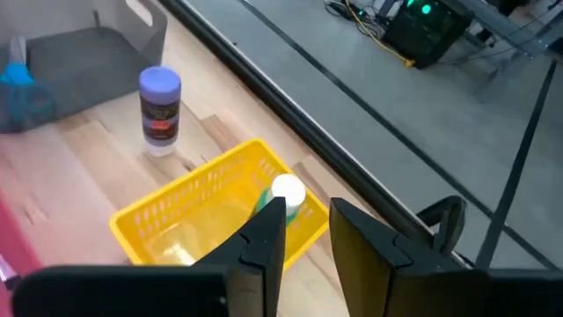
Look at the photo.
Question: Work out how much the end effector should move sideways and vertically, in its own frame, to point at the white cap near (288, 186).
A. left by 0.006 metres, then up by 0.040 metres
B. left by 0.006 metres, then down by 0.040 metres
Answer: B. left by 0.006 metres, then down by 0.040 metres

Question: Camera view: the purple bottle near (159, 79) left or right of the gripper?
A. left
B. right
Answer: A. left

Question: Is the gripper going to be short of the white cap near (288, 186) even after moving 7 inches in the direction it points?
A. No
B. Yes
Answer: A. No

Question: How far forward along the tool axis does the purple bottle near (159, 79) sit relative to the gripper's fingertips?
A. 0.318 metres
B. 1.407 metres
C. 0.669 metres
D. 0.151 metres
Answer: D. 0.151 metres

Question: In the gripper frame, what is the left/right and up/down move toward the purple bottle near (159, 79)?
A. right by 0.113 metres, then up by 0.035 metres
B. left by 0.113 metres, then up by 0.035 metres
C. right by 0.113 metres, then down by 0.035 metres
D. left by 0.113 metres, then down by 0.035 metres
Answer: B. left by 0.113 metres, then up by 0.035 metres

